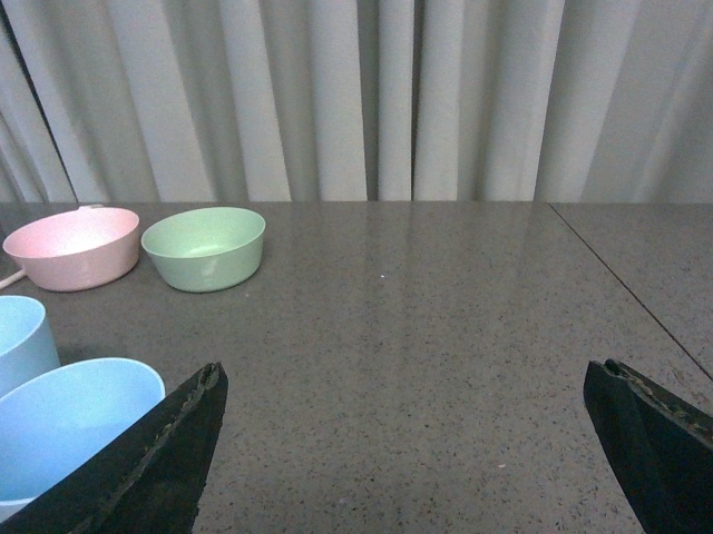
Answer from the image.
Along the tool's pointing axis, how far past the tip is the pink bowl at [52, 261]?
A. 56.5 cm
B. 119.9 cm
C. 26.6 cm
C.
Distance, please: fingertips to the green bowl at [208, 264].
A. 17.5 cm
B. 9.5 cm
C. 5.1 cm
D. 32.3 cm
D.
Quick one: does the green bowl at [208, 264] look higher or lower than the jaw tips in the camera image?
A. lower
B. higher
B.
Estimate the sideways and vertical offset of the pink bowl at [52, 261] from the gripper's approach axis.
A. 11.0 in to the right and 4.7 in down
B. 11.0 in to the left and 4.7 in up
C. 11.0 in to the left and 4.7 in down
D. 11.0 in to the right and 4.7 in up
C.
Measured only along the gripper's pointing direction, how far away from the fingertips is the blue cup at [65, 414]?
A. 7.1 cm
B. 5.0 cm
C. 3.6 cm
A.
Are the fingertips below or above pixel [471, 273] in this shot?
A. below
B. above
A.
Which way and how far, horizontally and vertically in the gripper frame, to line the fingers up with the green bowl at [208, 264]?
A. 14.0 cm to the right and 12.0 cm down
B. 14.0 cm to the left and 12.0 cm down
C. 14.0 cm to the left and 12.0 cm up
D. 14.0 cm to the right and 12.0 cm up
B.
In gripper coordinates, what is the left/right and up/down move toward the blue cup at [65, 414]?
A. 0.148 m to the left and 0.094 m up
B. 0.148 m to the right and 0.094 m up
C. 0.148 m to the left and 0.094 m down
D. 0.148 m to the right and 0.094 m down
C.
